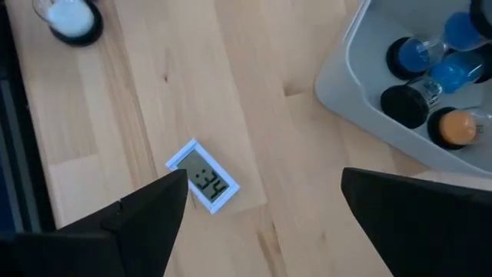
My fingers reach the small white clock card at (x=204, y=185) once I move 1.9 in left, 2.5 in down and 4.0 in forward.
Pointing the fingers straight at the grey tray at (x=355, y=91) calls for a shift of 2.9 in right and 0.9 in up.
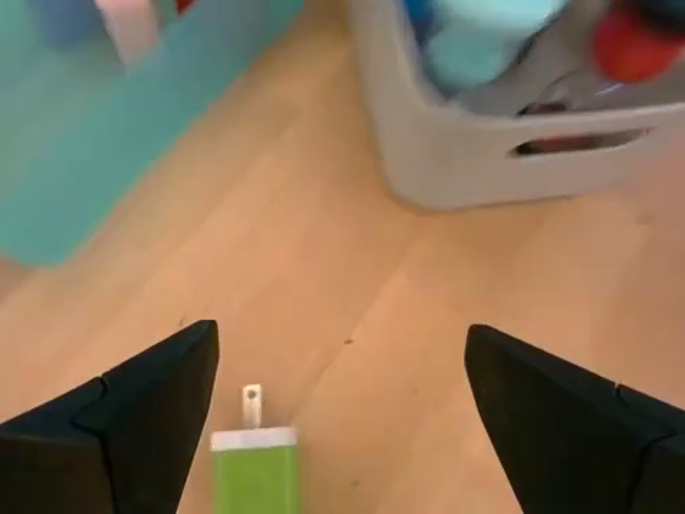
My fingers reach the small green plug block at (x=254, y=467) once I move 1.0 in left, 2.8 in down and 1.3 in forward.
